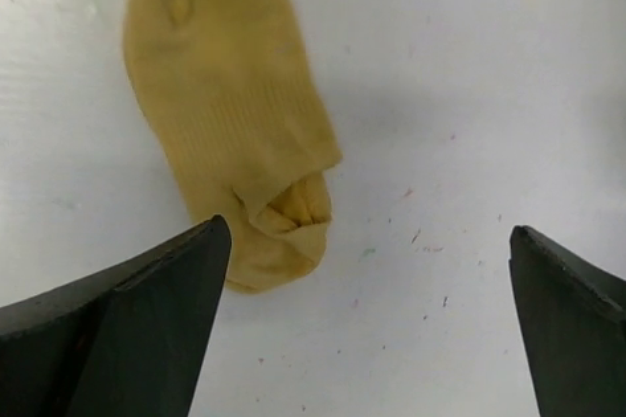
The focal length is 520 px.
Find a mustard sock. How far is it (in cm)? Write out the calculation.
Location: (219, 70)
Opposite edges: (156, 133), (312, 81)
Size in the image = sqrt((312 - 156)^2 + (133 - 81)^2) = 164 px
Physical size ≈ 6.9 cm
Depth = focal length * physical size / size in the image = 520 * 6.9 / 164 = 21.9 cm
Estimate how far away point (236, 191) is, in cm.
22.1
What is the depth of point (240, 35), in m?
0.207
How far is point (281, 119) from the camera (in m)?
0.224
